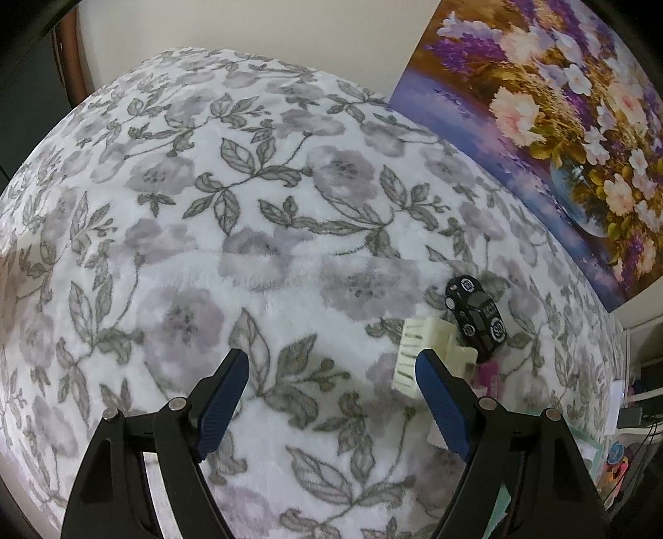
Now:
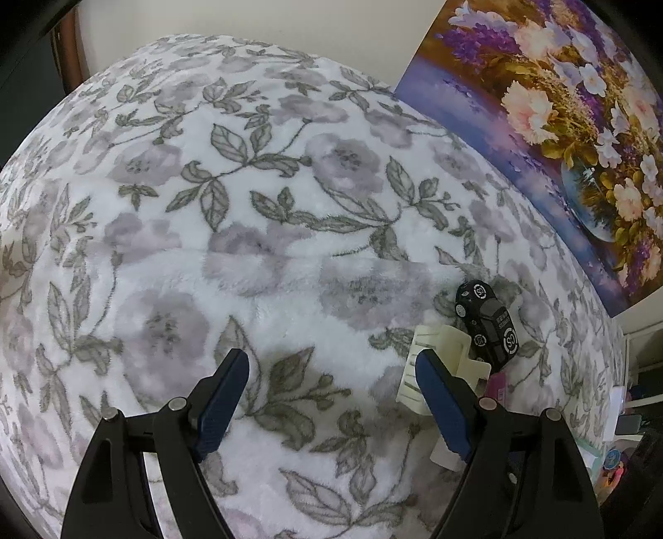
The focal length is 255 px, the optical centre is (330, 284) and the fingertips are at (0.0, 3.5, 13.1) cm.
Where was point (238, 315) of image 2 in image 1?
[249, 307]
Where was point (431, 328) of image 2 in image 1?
[423, 320]
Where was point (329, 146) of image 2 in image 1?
[328, 157]
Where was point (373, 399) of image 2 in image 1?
[370, 382]
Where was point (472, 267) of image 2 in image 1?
[460, 263]
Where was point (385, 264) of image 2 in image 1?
[378, 261]
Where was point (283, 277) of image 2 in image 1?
[288, 273]
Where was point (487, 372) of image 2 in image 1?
[474, 357]
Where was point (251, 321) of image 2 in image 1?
[261, 312]
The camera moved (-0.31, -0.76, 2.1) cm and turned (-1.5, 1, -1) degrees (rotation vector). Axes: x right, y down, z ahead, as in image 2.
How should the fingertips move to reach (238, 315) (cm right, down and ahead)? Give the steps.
Match in image 1: (249, 307)
Lens distortion: small
Without the rotation = (249, 307) rotated by (1.5, -1, 1) degrees = (244, 299)
Shift in y = 299 - 315 = -16 px
Pixels from centre = 299 - 284 = 15 px
Depth = (focal length * move down - pixels from centre * move ahead) / shift = (255 * (-0.76) - 15 * 2.1) / (-16) = (-193.8 - 31.5) / (-16) = -225.3 / (-16) = 14.1 cm
Right of the camera ≈ -5.4 cm
Down from the camera ≈ 1.8 cm
Offset = (right, down, depth) - fingertips = (-5.4, 1.8, 14.1) - (0.0, 3.5, 13.1) = (-5.4, -1.7, 1.0) cm
Would the fingertips close on that exact spot? no
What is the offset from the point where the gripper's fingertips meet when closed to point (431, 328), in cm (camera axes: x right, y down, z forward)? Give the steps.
Match in image 1: (423, 320)
Lens distortion: too large to triangulate
Depth by eye ≈ 13.8 cm
Right of the camera ≈ 5.9 cm
Down from the camera ≈ 2.6 cm
Offset = (right, down, depth) - fingertips = (5.9, 2.6, 13.8) - (0.0, 3.5, 13.1) = (5.9, -0.9, 0.7) cm
Would the fingertips close on that exact spot? no
